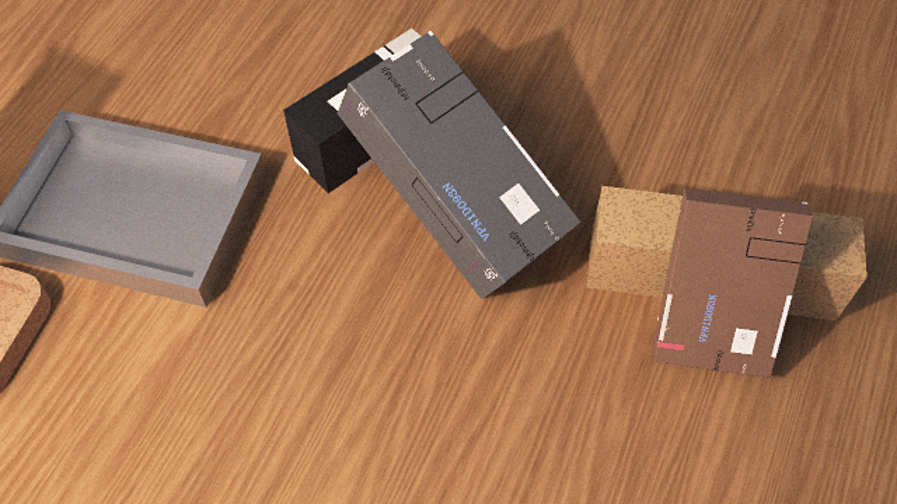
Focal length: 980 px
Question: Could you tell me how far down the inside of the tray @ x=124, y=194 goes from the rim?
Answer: around 1.4 centimetres

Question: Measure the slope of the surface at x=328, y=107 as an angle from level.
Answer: around 0°

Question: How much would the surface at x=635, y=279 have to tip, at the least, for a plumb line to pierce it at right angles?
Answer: around 90°

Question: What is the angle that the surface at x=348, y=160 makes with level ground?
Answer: around 90°

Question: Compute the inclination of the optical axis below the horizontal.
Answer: around 58°

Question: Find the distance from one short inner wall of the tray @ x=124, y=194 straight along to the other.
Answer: around 11.8 centimetres

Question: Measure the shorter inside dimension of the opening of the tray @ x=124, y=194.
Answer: around 8.3 centimetres

